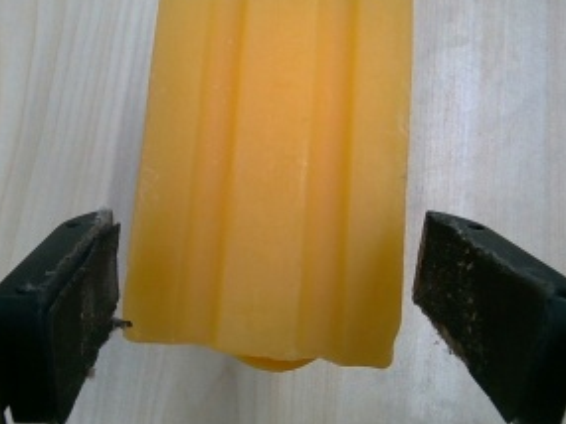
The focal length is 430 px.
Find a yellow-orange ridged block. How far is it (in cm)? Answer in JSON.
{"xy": [268, 238], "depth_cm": 11.0}
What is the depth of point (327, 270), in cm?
10.8
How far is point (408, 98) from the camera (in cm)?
11.2
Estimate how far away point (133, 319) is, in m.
0.111
